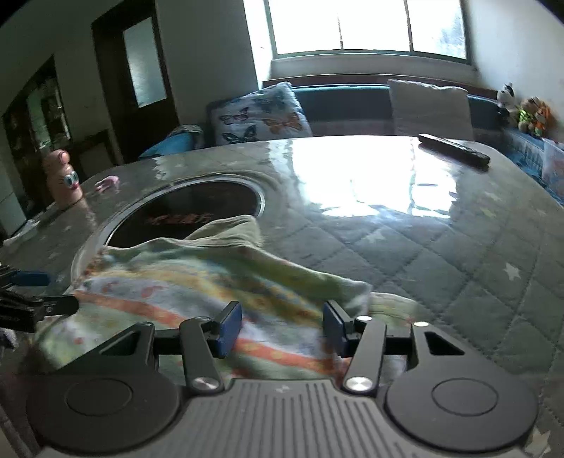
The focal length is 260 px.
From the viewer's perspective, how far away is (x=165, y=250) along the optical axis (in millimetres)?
233

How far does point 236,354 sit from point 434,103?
1888 millimetres

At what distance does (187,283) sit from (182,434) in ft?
0.526

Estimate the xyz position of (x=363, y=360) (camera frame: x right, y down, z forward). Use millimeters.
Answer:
(23, 33, 66)

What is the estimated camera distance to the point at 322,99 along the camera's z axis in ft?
5.375

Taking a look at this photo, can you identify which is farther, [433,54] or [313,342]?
[433,54]

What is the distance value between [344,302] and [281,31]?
2.891 metres

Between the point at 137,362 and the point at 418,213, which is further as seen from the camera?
the point at 418,213

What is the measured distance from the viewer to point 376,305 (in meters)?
0.164

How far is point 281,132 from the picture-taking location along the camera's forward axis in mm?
1553

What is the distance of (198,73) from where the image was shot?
1.765 metres

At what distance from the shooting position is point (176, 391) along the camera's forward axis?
50 millimetres

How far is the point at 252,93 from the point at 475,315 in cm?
190.4

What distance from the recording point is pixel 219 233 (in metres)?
0.254

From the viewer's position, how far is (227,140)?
1.561m

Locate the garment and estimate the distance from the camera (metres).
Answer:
[197, 282], 0.191 metres

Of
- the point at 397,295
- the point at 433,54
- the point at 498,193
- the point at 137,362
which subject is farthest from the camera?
the point at 433,54

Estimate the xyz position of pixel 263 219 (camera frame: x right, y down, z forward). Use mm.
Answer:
(-22, -28, 299)
